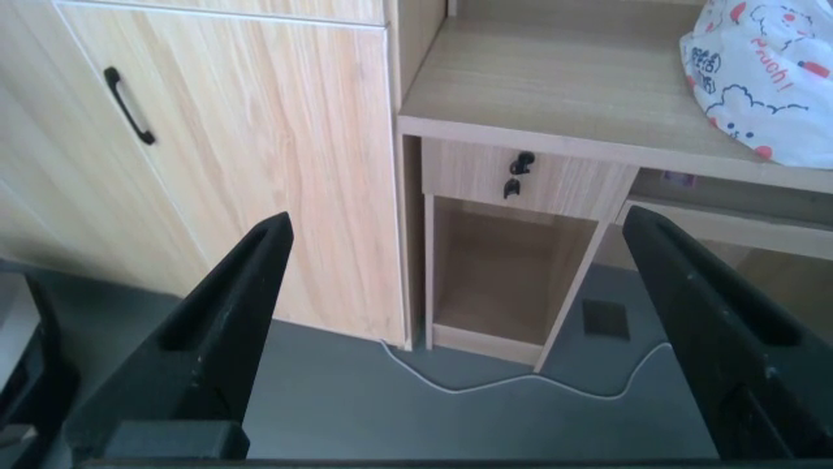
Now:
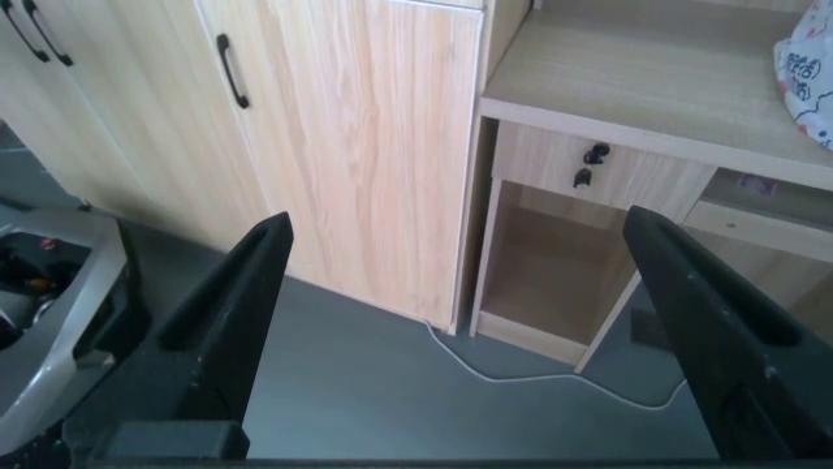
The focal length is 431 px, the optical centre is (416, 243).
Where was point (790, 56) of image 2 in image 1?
[694, 50]
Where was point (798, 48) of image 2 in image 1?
[700, 43]
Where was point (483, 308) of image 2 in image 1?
[436, 320]
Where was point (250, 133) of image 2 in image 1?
[161, 170]
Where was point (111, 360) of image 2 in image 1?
[32, 432]
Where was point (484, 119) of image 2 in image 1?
[405, 137]
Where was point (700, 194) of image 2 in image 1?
[627, 193]
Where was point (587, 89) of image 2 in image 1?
[506, 97]
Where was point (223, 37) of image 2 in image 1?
[111, 70]
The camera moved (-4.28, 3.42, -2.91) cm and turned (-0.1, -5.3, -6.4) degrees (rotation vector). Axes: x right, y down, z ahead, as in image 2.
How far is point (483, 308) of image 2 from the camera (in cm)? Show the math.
Match in image 1: (436, 320)
Lens distortion: small
Without the rotation = (436, 320) rotated by (0.1, 5.3, 6.4) degrees = (467, 324)
Parallax in x = 467 - 483 = -16 px
Pixels from centre = 467 - 416 = 51 px
Depth = (focal length * move right - pixels from centre * move ahead) / parallax = (431 * (-4.28) - 51 * (-2.91)) / (-16) = (-1844.68 - (-148.41)) / (-16) = -1696.27 / (-16) = 106.0 cm
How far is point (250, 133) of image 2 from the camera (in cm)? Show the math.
Match in image 1: (161, 170)
Lens distortion: small
Without the rotation = (161, 170) rotated by (0.1, 5.3, 6.4) degrees = (221, 148)
Parallax in x = 221 - 250 = -29 px
Pixels from centre = 221 - 416 = -195 px
Depth = (focal length * move right - pixels from centre * move ahead) / parallax = (431 * (-4.28) - (-195) * (-2.91)) / (-29) = (-1844.68 - 567.45) / (-29) = -2412.13 / (-29) = 83.2 cm
